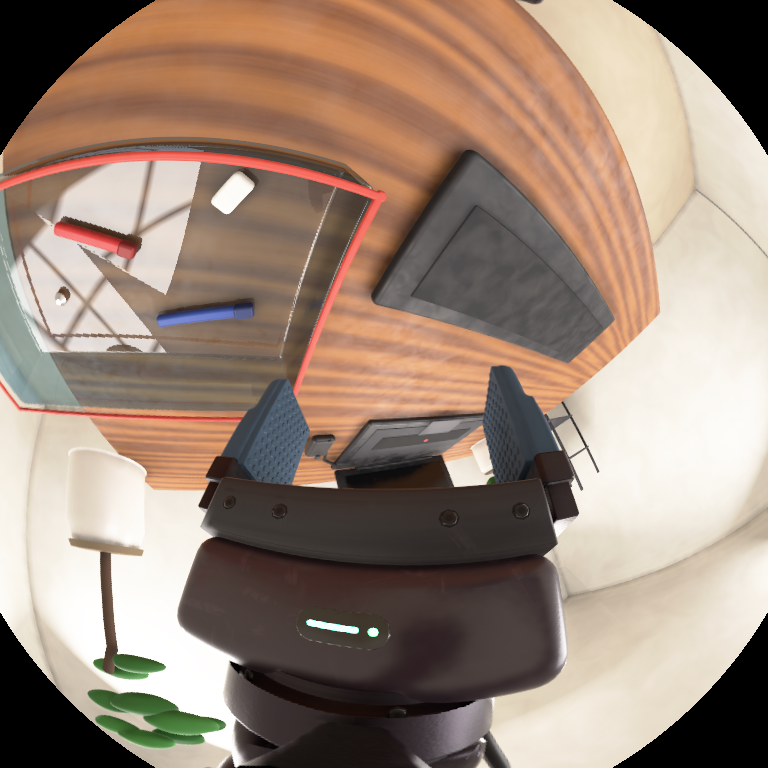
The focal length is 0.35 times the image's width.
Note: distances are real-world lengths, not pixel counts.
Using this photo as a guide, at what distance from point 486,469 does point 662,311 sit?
2.238m

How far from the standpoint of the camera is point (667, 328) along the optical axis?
136.7cm

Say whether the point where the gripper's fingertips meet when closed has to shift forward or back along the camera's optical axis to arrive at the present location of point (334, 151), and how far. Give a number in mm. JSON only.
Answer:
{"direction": "forward", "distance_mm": 43}

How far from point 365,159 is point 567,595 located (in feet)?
12.188

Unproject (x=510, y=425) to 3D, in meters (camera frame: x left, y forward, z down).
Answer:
(-0.045, 0.088, 0.015)

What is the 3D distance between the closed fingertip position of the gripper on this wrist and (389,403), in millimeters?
472

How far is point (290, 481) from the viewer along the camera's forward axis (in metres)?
0.118

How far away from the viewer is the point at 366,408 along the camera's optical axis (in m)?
0.589

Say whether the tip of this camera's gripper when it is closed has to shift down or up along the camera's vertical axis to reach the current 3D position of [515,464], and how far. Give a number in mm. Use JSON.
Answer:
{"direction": "down", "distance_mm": 18}

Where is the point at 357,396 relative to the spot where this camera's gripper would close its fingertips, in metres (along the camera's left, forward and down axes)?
(0.055, 0.404, 0.016)

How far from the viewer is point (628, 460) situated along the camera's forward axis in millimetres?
1672

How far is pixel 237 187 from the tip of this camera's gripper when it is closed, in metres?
0.216

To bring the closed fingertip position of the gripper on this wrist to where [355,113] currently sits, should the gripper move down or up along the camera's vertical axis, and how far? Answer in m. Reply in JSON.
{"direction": "up", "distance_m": 0.240}

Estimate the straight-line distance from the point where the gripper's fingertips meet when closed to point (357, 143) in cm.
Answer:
22.9

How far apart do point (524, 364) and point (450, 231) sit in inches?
20.32

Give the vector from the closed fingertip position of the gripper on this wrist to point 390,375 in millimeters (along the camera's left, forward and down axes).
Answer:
(-10, 376, -25)

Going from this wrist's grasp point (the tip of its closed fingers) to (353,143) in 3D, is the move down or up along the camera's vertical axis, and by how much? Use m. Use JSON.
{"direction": "up", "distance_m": 0.223}

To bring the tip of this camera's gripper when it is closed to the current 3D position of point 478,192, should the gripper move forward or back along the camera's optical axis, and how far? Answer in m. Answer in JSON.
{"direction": "forward", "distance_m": 0.090}

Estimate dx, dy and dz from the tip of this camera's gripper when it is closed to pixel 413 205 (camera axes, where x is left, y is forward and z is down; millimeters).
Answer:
(-29, 111, -199)

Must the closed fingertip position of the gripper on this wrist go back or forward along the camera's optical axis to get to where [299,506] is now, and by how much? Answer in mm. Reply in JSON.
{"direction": "back", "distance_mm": 68}
